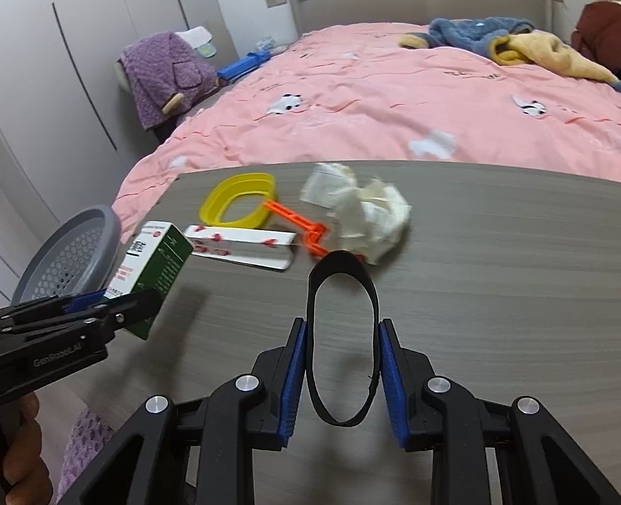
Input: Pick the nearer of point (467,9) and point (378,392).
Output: Point (378,392).
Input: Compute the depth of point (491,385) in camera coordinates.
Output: 13.0 centimeters.
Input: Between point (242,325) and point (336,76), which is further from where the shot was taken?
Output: Point (336,76).
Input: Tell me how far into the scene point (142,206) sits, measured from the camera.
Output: 63.3 centimeters.
